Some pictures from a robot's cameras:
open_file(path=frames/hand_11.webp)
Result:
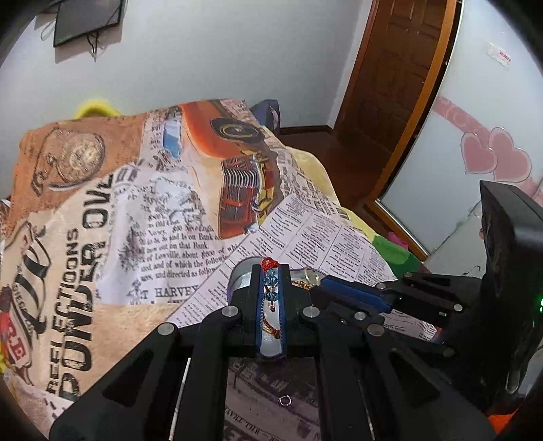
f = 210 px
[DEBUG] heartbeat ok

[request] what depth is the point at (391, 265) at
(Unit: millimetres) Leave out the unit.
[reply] 254
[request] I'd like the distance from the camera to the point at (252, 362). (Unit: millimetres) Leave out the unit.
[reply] 152
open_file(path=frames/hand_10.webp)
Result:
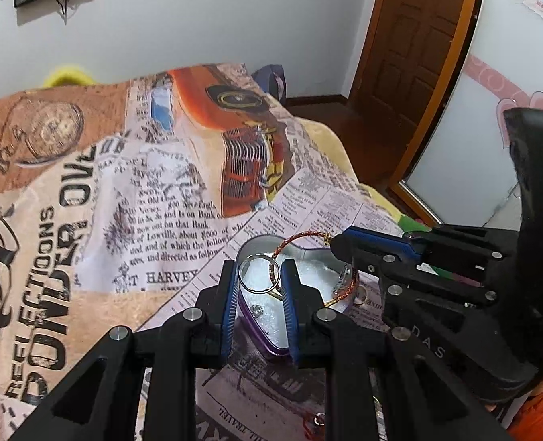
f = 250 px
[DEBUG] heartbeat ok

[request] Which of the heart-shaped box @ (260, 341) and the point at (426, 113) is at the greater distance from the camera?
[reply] point at (426, 113)
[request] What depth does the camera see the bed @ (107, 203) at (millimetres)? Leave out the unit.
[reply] 200
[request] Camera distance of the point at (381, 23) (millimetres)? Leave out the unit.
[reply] 1271
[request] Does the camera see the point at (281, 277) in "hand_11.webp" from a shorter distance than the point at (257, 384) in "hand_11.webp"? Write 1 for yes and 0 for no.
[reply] 1
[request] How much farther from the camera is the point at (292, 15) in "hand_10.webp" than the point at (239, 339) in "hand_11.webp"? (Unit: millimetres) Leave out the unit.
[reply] 1076
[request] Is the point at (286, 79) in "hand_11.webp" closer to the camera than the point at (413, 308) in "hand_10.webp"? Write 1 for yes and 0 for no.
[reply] 0
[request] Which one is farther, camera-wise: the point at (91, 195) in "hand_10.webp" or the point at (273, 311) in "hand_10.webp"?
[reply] point at (91, 195) in "hand_10.webp"
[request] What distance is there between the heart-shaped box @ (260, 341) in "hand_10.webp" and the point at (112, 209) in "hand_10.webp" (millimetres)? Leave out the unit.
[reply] 175
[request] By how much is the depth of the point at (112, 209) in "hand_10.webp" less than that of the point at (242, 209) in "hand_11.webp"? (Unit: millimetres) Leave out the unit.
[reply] 83
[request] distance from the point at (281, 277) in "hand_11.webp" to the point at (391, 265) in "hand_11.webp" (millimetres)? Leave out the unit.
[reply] 222
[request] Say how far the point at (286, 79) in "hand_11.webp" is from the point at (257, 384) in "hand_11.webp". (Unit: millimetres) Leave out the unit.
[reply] 1721
